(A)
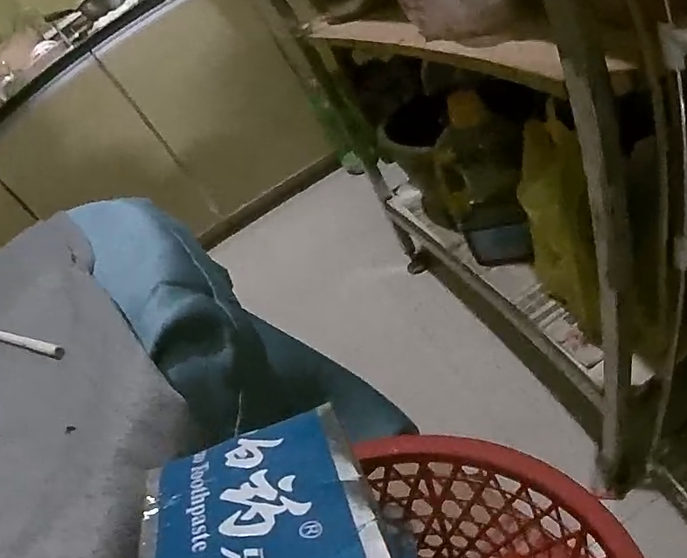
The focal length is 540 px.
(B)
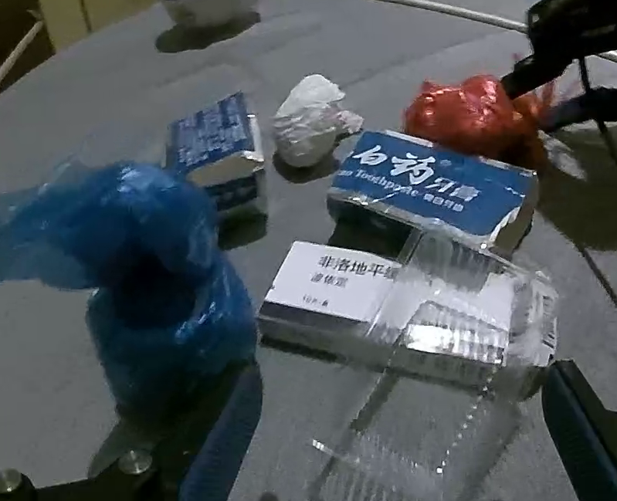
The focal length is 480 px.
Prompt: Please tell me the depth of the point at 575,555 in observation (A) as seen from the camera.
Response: 202 mm

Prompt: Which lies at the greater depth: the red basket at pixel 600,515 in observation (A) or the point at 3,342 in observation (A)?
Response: The point at 3,342 in observation (A)

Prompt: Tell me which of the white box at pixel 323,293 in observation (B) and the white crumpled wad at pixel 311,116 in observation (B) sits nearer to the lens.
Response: The white box

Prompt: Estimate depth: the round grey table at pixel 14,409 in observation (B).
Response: 200 mm

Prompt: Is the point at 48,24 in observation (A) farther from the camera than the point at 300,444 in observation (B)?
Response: Yes

